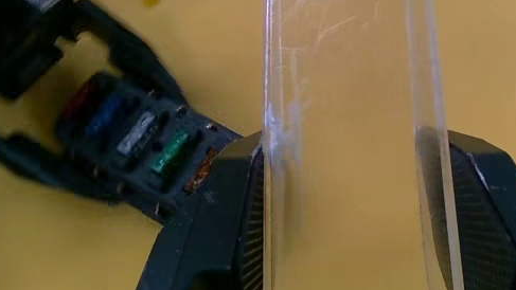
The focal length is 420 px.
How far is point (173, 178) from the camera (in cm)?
17.4
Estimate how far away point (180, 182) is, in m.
0.173
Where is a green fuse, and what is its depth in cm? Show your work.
Position in the image: (164, 164)
Edge pixels: (157, 173), (188, 133)
Apparent size = sqrt((188 - 157)^2 + (173 - 133)^2) = 51 px
Actual size: about 2.0 cm
Distance = focal length * actual size / apparent size = 420 * 2.0 / 51 = 16.5 cm
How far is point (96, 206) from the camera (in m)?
0.188
